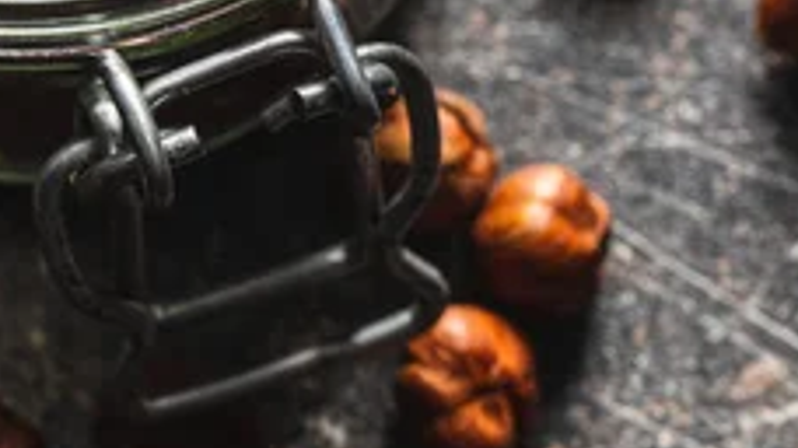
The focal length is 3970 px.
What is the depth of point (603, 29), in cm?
44.7
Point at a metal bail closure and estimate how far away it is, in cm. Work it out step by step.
Location: (148, 183)
Edges: (75, 306), (435, 103)
Size in pixels = sqrt((435 - 75)^2 + (306 - 103)^2) = 413 px
Physical size ≈ 4.0 cm
Distance from the camera = focal length * physical size / size in pixels = 3970 * 4.0 / 413 = 38.5 cm
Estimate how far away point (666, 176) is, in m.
0.442
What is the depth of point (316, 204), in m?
0.439
